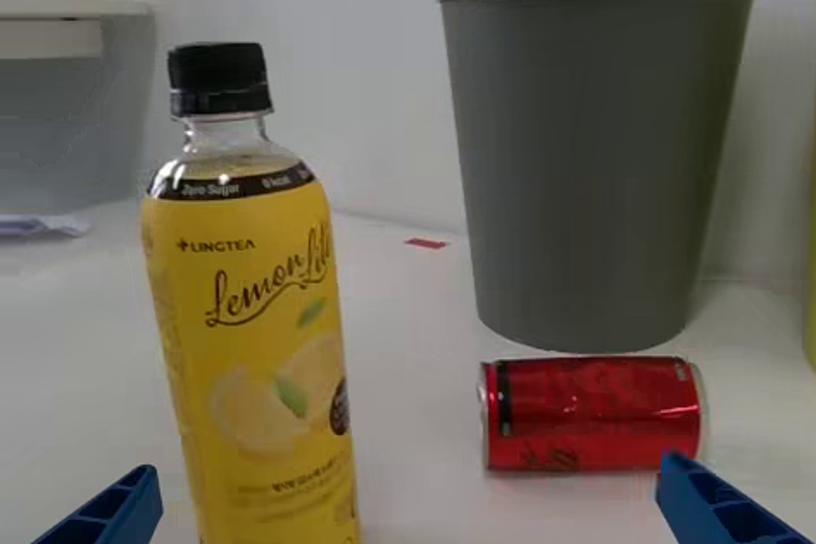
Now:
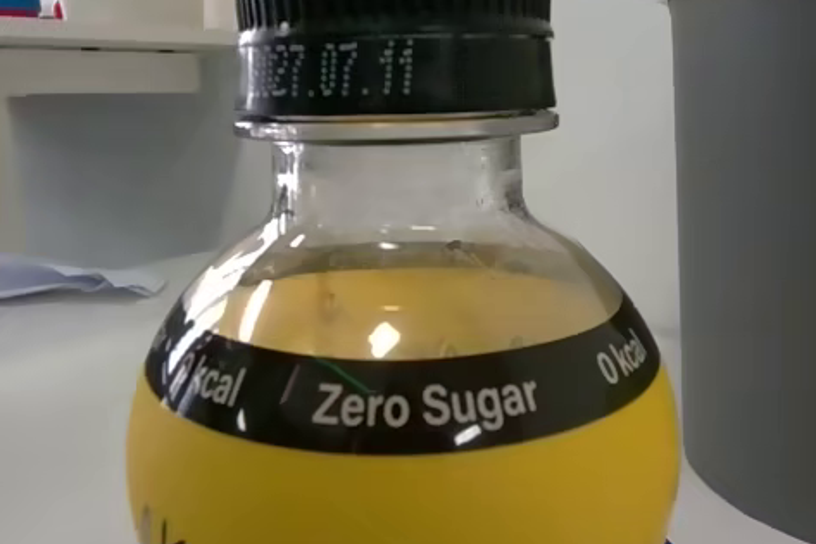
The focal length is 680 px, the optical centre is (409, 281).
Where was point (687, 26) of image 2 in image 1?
[452, 22]
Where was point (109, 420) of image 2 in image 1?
[71, 321]
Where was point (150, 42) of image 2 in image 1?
[57, 12]
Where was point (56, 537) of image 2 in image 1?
[53, 386]
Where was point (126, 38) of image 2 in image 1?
[34, 10]
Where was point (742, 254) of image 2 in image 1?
[491, 168]
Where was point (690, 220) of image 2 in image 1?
[466, 148]
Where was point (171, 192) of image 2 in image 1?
[85, 147]
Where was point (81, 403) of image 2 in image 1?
[45, 312]
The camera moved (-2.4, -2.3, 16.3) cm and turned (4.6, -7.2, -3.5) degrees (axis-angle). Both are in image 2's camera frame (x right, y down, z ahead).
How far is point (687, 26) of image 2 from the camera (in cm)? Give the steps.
Same point in image 1: (452, 22)
Lens distortion: small
With the camera's turn undone = (452, 22) rotated by (-4.6, 7.2, 3.5) degrees = (551, 85)
Shift in x = 551 - 687 = -136 px
Pixels from centre = 551 - 409 = 142 px
Depth = (focal length * move right - pixels from centre * move ahead) / shift = (680 * (-2.4) - 142 * 16.3) / (-136) = (-1632 - 2314.6) / (-136) = -3946.6 / (-136) = 29.0 cm
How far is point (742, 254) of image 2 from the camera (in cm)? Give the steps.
Same point in image 1: (491, 168)
Lens distortion: small
With the camera's turn undone = (491, 168) rotated by (-4.6, 7.2, 3.5) degrees = (583, 229)
Shift in x = 583 - 742 = -159 px
Pixels from centre = 583 - 409 = 174 px
Depth = (focal length * move right - pixels from centre * move ahead) / shift = (680 * (-2.4) - 174 * 16.3) / (-159) = (-1632 - 2836.2) / (-159) = -4468.2 / (-159) = 28.1 cm
